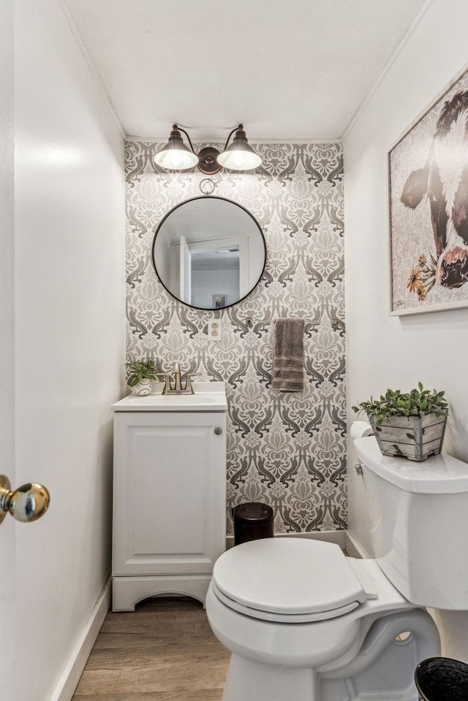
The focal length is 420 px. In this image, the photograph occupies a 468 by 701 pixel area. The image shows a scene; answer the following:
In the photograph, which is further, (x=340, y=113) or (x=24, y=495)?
(x=340, y=113)

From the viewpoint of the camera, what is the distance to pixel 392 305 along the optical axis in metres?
1.67

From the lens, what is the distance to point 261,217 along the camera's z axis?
2359mm

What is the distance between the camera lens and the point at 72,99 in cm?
147

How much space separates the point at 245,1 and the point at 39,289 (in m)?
1.17

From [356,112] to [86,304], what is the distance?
1598 mm

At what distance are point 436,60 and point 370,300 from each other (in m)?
0.92

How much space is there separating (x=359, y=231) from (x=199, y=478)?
141 centimetres

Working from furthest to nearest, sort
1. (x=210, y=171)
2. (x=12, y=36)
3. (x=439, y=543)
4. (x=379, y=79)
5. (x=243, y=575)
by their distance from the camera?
(x=210, y=171)
(x=379, y=79)
(x=243, y=575)
(x=439, y=543)
(x=12, y=36)

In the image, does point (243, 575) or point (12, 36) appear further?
point (243, 575)

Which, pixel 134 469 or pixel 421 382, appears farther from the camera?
pixel 134 469

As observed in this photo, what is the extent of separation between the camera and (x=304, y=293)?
2.36 meters

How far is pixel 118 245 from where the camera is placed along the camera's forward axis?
7.18 ft

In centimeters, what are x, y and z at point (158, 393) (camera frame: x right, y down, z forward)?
(-41, 23, 230)

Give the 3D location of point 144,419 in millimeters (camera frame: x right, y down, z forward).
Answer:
(-396, 306, 1879)

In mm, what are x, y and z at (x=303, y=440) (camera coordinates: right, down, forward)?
(386, 499, 2350)

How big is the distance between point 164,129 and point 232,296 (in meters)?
0.94

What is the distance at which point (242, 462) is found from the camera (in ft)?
7.66

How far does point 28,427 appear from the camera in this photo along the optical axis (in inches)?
43.9

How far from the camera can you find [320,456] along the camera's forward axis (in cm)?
235

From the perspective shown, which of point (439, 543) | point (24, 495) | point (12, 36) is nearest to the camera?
point (24, 495)

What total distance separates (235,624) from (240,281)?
1631 millimetres

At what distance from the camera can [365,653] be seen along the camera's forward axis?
1.25m
